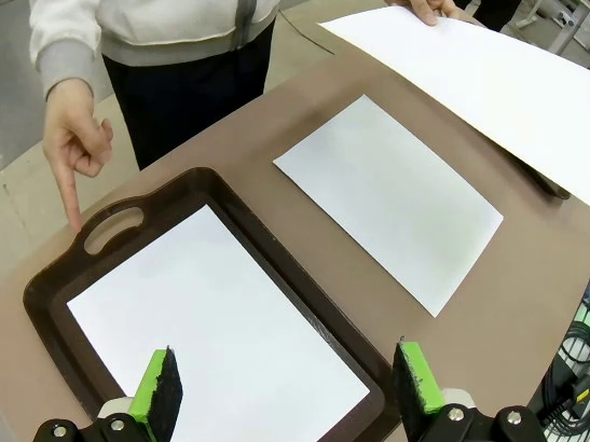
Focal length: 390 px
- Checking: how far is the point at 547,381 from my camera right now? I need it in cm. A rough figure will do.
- 57 centimeters
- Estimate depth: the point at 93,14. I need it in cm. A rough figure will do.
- 37 centimeters
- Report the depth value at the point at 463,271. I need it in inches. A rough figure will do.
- 20 inches
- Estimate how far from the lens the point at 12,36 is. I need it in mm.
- 1764 millimeters
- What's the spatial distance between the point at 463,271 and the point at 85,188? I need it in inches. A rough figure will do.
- 57 inches
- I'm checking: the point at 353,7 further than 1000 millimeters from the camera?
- yes
